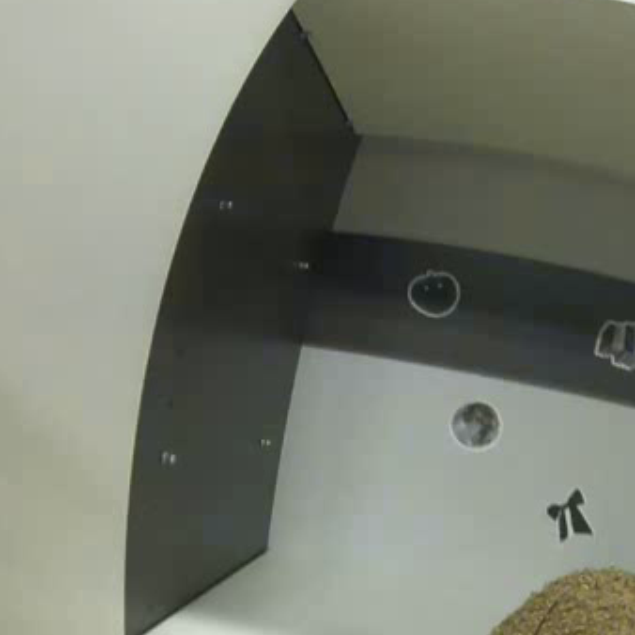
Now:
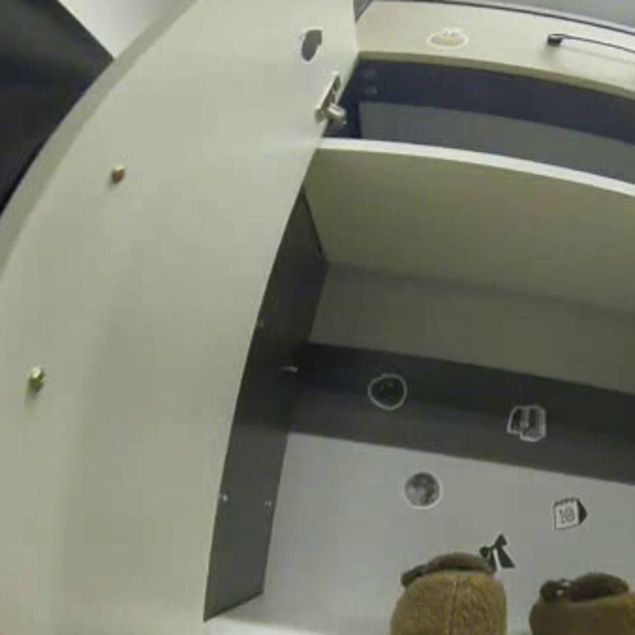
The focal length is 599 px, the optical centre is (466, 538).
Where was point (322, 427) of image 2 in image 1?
[345, 338]
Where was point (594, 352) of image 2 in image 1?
out of view
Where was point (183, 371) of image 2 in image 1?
[25, 286]
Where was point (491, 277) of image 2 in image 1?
[581, 152]
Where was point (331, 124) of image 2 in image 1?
out of view
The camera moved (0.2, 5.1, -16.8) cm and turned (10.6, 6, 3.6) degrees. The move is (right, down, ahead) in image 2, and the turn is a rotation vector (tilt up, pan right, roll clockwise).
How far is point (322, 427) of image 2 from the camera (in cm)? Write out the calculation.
Same point in image 1: (345, 338)
Lens distortion: too large to triangulate
Estimated depth ≈ 66.0 cm
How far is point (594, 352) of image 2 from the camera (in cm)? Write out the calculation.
Same point in image 1: out of view, so can't triangulate
Estimated depth ≈ 68.1 cm
